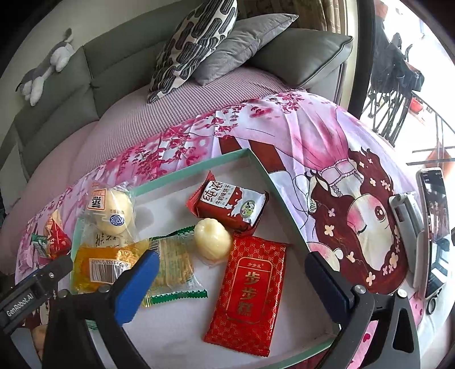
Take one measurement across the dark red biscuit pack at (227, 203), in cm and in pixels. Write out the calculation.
Real size ~ 7.5 cm
Edges: (195, 191), (260, 216)
Apparent size = sqrt((260 - 195)**2 + (216 - 191)**2) = 70 px
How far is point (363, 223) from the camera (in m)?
0.158
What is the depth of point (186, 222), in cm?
20.1
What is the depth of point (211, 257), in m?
0.161
